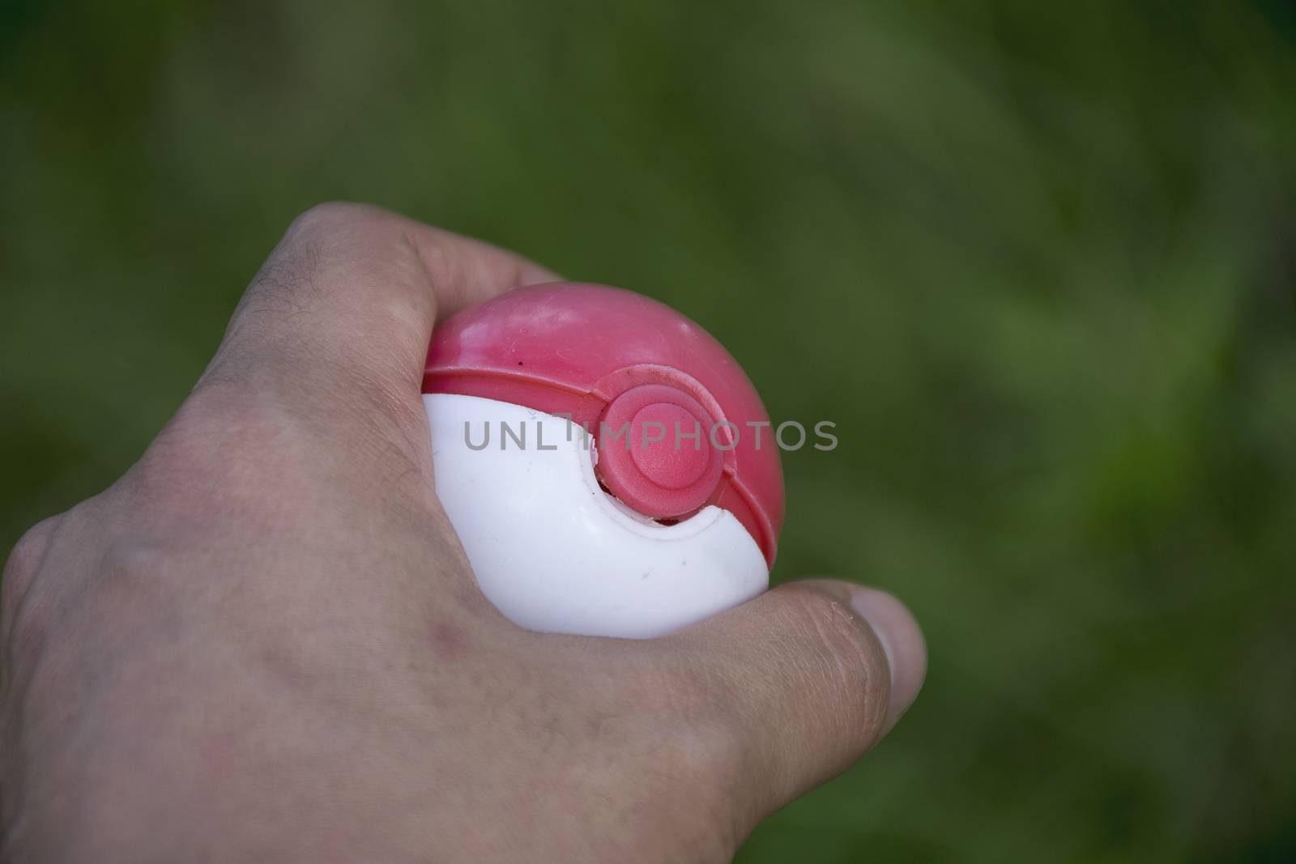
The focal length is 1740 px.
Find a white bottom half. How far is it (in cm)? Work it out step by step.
Location: (574, 531)
Endpoints: (432, 451), (722, 609)
Size in pixels = sqrt((722 - 432)^2 + (609 - 451)^2) = 330 px
Actual size ≈ 5.3 cm
Distance from the camera = focal length * actual size / size in pixels = 1740 * 5.3 / 330 = 27.9 cm
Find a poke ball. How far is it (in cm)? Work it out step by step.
Location: (602, 461)
Endpoints: (457, 317), (739, 602)
Size in pixels = sqrt((739 - 457)^2 + (602 - 317)^2) = 401 px
Actual size ≈ 6.6 cm
Distance from the camera = focal length * actual size / size in pixels = 1740 * 6.6 / 401 = 28.6 cm
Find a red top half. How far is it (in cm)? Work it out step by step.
Location: (625, 397)
Endpoints: (466, 308), (781, 482)
Size in pixels = sqrt((781 - 466)^2 + (482 - 308)^2) = 360 px
Actual size ≈ 6.0 cm
Distance from the camera = focal length * actual size / size in pixels = 1740 * 6.0 / 360 = 29.0 cm
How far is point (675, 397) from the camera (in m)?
0.288
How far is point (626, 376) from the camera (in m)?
0.289
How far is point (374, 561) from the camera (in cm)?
25.2
